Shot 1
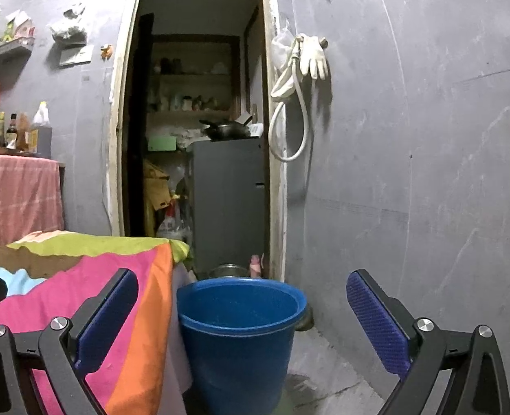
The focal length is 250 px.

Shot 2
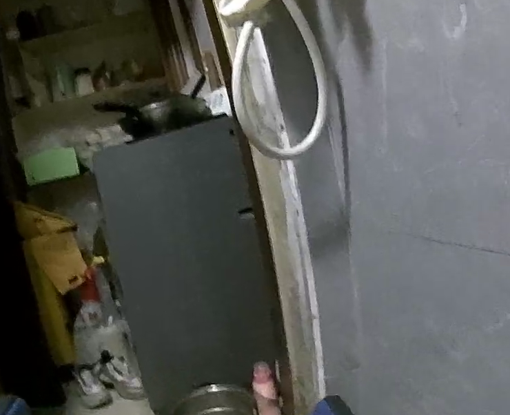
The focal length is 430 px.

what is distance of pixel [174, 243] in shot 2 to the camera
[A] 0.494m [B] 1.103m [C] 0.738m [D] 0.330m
B
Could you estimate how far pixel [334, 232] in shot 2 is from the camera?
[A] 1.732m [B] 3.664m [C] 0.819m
C
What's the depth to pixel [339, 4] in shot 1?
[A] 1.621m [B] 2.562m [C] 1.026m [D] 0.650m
D
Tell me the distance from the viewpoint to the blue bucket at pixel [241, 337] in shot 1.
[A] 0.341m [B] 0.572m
A
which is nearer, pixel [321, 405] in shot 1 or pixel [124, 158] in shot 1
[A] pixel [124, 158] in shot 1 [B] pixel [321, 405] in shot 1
B
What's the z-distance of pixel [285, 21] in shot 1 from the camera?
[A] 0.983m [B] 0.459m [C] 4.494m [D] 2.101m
A
